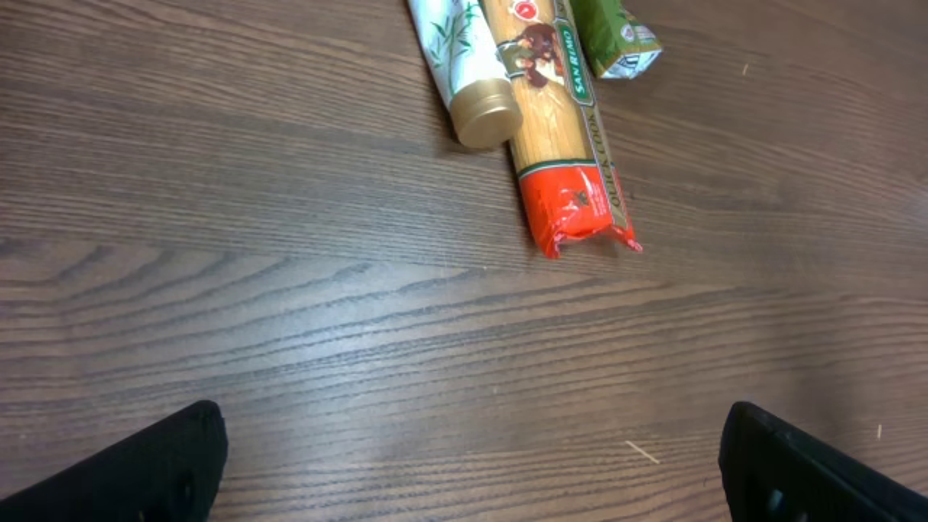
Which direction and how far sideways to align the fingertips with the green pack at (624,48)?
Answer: 13.0 cm right.
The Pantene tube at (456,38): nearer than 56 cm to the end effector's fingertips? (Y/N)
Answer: Y
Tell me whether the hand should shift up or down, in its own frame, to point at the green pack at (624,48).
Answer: Up.
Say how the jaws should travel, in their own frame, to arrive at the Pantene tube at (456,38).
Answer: 0.7 cm left, 6.8 cm up, 29.8 cm forward.
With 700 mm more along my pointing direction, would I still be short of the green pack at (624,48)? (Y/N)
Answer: N
